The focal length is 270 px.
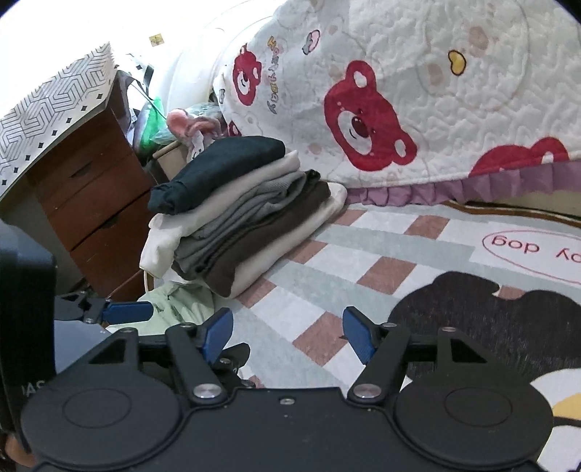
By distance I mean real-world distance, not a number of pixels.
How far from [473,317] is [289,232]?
378 mm

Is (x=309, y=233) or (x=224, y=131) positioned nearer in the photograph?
(x=309, y=233)

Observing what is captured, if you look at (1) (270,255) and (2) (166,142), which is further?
(2) (166,142)

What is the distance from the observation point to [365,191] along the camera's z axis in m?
0.603

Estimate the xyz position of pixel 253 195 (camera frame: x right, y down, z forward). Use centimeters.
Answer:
(-6.1, -10.1, 50.1)

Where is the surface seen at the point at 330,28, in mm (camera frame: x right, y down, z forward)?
(95, -470, 425)

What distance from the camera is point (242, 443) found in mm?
41

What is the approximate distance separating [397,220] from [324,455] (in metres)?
0.503

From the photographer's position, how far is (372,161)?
1.853ft

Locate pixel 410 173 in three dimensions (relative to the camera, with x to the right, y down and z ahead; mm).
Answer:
(253, -152, 488)

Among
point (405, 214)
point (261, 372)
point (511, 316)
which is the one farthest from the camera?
point (405, 214)

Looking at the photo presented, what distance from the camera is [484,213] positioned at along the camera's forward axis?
37.0 cm

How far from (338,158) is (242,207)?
12.12 inches

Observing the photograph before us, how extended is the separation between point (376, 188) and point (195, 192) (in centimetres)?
38.9

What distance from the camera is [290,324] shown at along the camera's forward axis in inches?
15.17

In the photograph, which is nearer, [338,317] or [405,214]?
[338,317]

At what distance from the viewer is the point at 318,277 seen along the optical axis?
45.2 centimetres

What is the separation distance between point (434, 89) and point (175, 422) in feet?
1.667

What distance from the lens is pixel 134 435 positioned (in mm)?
37

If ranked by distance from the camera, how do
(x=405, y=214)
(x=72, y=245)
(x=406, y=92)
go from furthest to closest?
(x=72, y=245)
(x=405, y=214)
(x=406, y=92)

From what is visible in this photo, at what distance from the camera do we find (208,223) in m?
0.464

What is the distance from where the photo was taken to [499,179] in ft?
1.079

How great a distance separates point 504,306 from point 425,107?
1.153 ft
